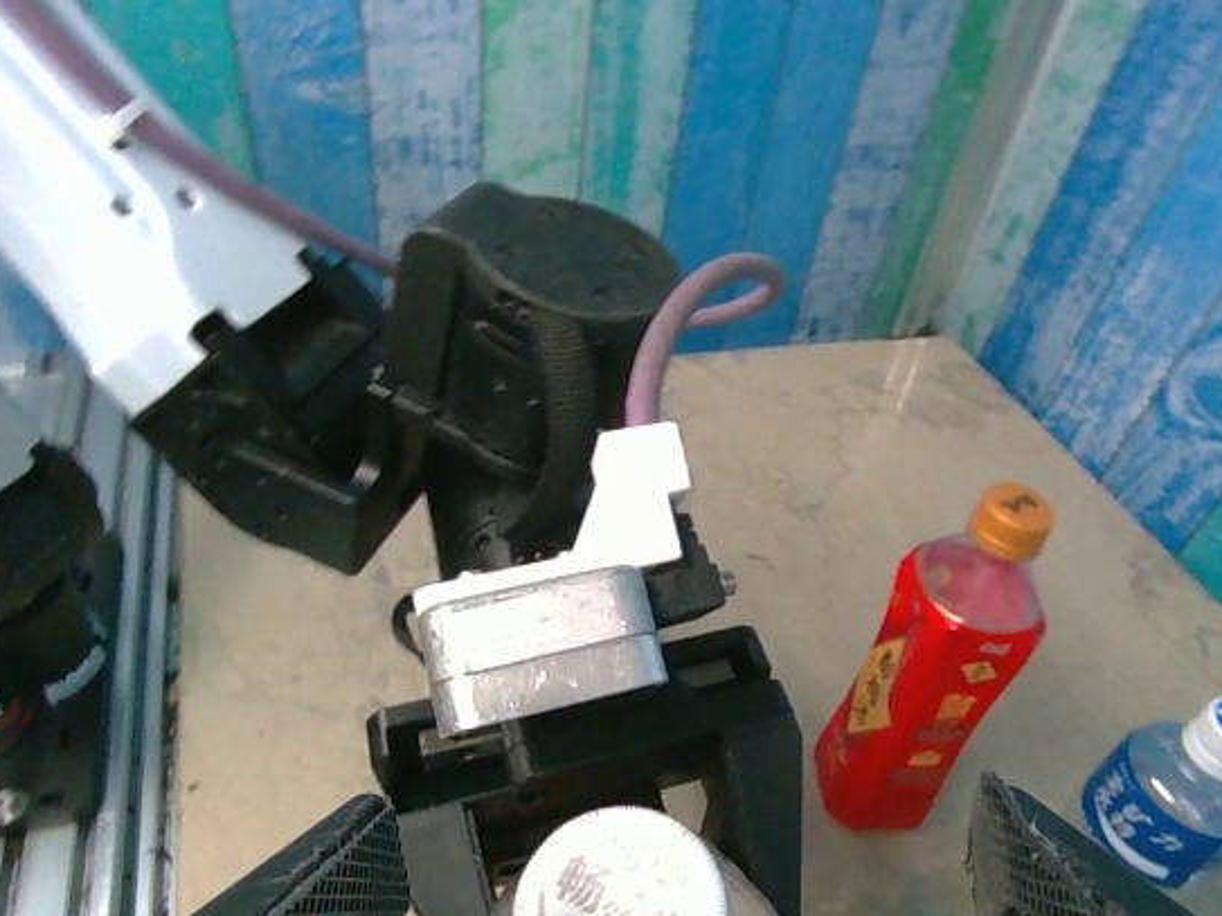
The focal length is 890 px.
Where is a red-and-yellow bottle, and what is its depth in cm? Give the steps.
Position in the image: (926, 678)
Endpoints: (878, 630), (1005, 689)
Apparent span = √((1005 - 878)² + (689 - 630)²) = 140 px
Physical span ≈ 6.3 cm
Distance = focal length × physical span / apparent span = 890 × 6.3 / 140 = 40.0 cm
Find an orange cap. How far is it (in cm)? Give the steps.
Position in the image: (1013, 523)
Endpoints: (977, 504), (1047, 539)
Apparent span = √((1047 - 977)² + (539 - 504)²) = 78 px
Physical span ≈ 3.0 cm
Distance = focal length × physical span / apparent span = 890 × 3.0 / 78 = 34.2 cm
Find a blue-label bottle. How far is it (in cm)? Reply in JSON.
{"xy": [1166, 800], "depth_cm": 38.1}
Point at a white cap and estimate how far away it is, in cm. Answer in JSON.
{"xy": [622, 894], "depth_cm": 11.8}
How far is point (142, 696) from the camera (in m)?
0.48
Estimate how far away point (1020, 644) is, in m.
0.37
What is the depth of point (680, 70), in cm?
68.7
